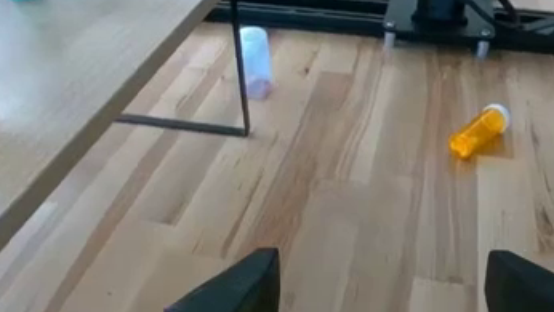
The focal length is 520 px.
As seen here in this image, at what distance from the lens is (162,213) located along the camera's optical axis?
0.419 meters

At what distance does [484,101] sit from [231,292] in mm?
488

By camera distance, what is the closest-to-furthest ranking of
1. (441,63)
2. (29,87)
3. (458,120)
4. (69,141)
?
(69,141)
(29,87)
(458,120)
(441,63)

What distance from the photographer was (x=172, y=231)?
0.404 m

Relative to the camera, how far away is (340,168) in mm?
444

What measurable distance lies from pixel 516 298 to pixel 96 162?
0.437m

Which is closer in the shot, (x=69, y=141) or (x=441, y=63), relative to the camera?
(x=69, y=141)

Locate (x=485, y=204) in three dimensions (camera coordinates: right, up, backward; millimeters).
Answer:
(168, -38, -397)

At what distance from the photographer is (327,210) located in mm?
407

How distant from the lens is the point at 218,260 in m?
0.378

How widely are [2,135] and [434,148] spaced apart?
13.22 inches

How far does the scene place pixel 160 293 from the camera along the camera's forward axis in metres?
0.360

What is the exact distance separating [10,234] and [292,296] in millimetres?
185

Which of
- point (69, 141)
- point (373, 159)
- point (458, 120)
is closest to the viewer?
point (69, 141)

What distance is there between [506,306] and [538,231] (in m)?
0.324

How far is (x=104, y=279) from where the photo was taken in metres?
0.374

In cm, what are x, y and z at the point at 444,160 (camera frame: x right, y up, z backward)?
(14.8, -0.4, -44.4)

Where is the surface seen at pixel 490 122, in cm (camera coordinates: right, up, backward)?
(19.2, 3.1, -44.8)

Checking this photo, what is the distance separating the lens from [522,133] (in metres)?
0.464

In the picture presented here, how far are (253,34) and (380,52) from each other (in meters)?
0.168

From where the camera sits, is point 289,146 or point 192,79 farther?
point 192,79

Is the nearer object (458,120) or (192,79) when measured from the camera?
(458,120)

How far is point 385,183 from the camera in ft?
1.401
